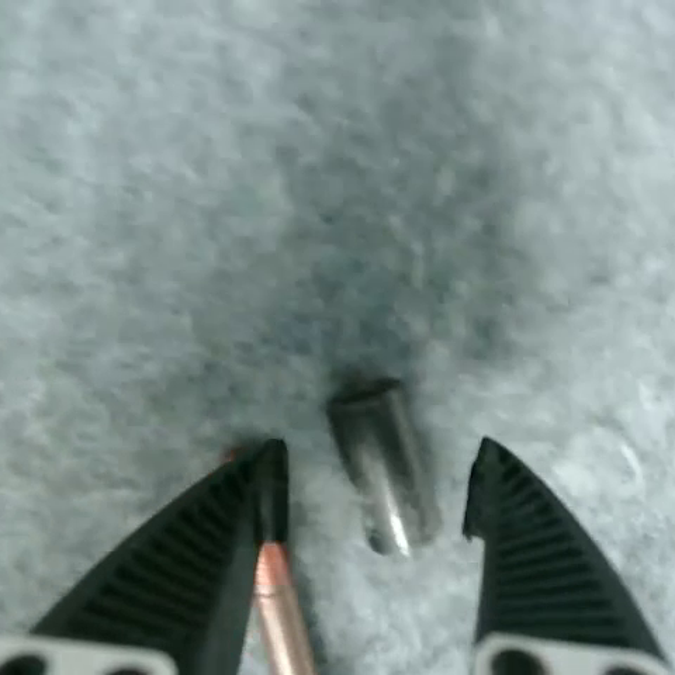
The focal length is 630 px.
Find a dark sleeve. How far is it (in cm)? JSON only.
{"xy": [384, 477], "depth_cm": 13.4}
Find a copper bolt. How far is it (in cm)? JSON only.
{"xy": [279, 602], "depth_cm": 13.4}
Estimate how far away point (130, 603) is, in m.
0.083
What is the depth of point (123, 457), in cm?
13.2
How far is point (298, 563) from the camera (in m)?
0.141
